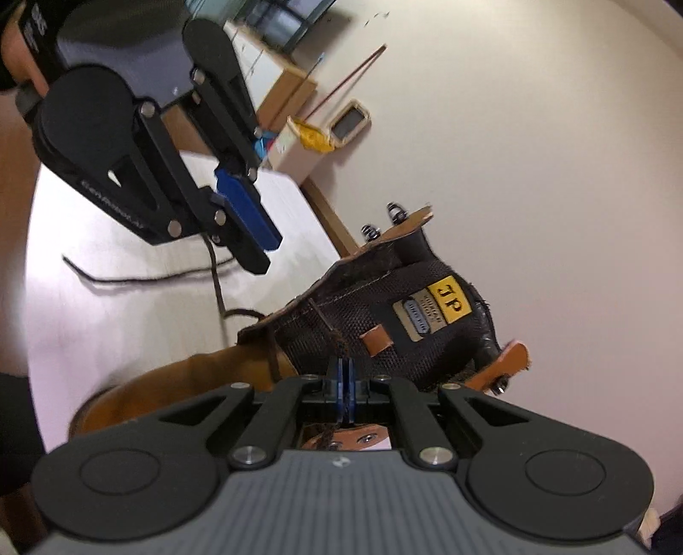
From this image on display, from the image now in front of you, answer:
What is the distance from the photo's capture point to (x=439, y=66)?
139.6cm

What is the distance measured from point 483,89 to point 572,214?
782mm

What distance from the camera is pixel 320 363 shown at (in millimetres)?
172

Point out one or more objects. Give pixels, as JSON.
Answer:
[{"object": "dark brown lace", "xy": [324, 317]}]

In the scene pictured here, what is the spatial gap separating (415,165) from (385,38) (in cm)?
91.3

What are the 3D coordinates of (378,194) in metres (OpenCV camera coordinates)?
(0.214, -0.568, 1.802)

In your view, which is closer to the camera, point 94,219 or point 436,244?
point 94,219

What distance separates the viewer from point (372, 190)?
1821 millimetres

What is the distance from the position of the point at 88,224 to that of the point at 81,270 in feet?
0.16

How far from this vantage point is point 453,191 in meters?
1.53

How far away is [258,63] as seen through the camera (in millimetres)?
1732

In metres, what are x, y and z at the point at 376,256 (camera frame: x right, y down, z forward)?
(0.020, -0.021, 0.186)

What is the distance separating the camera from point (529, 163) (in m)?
1.26

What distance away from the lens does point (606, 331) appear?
1.14 metres

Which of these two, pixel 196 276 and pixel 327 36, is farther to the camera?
pixel 327 36

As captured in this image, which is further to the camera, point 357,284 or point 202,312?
point 202,312

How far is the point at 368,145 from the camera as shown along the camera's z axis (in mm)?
1769

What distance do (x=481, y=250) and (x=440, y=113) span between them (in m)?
0.78
